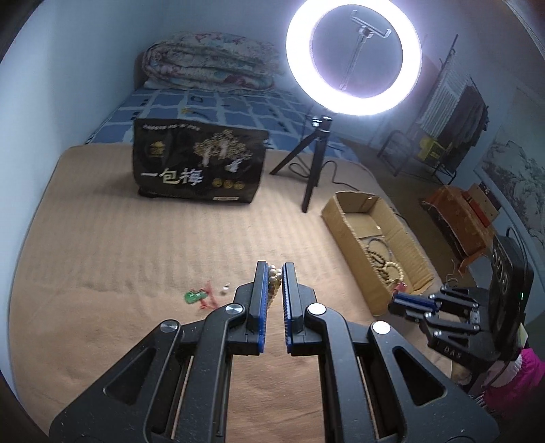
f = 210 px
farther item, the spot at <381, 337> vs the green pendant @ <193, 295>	The green pendant @ <193, 295>
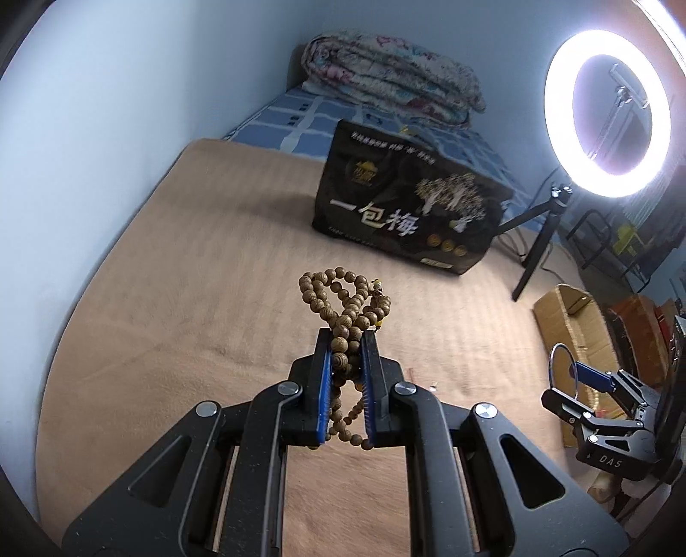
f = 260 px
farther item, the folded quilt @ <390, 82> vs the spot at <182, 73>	The folded quilt @ <390, 82>
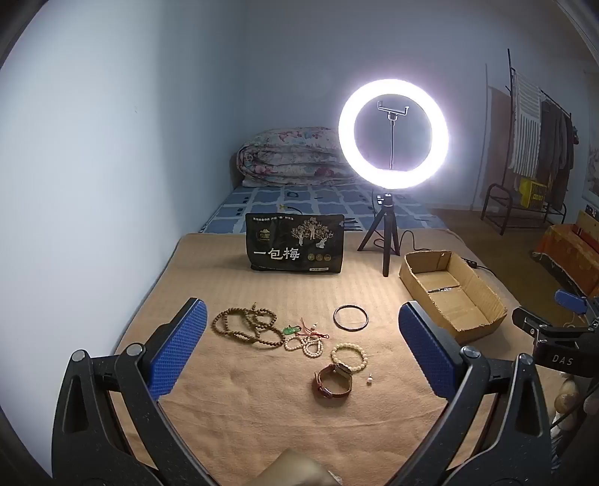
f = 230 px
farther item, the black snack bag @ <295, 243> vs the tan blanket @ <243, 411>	The black snack bag
